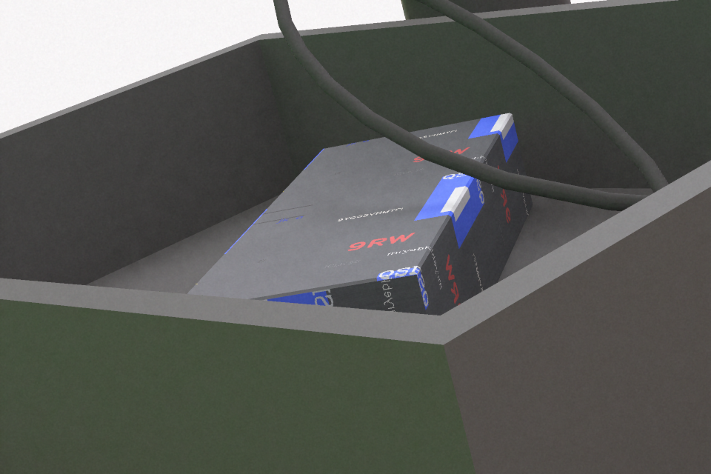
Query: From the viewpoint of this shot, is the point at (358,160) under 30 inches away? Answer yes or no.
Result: yes
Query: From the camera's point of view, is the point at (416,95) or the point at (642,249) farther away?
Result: point at (416,95)
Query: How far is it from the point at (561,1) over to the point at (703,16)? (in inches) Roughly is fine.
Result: 8
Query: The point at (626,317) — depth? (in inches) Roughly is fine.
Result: 14
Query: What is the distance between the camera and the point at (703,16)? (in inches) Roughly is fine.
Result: 24
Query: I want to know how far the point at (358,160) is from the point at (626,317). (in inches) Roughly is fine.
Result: 12
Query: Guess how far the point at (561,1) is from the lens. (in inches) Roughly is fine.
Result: 31
